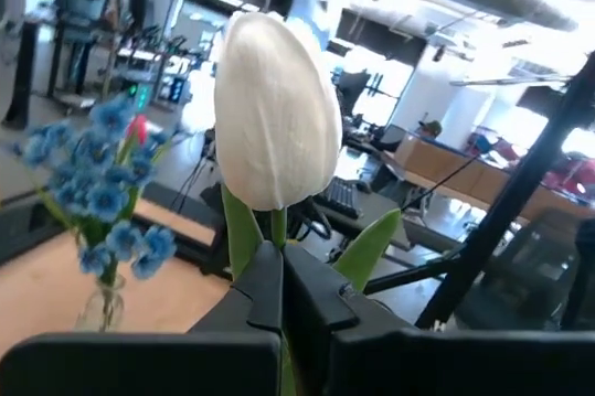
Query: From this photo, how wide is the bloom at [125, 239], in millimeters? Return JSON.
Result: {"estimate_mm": 27}
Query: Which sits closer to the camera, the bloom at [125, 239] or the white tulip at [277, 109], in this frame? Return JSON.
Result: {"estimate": "white tulip"}
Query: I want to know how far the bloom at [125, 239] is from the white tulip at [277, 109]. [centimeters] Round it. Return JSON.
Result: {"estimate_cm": 25}
